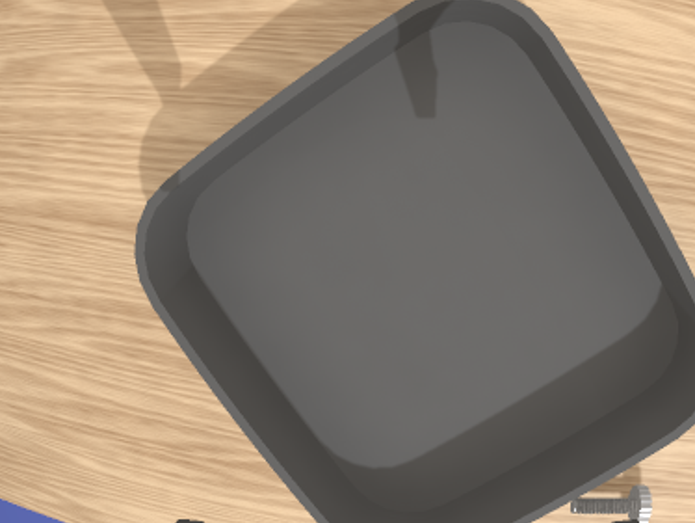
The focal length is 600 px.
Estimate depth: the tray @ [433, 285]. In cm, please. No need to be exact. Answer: I'd say 24 centimeters.
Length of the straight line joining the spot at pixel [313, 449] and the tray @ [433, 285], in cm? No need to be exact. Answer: It's about 9 centimeters.
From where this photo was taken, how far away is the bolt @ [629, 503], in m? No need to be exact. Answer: The bolt @ [629, 503] sits about 0.24 meters away.
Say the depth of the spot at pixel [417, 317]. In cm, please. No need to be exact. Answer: 24 centimeters from the camera.
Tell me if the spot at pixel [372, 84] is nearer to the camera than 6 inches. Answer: no
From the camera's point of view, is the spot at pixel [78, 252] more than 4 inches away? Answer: yes
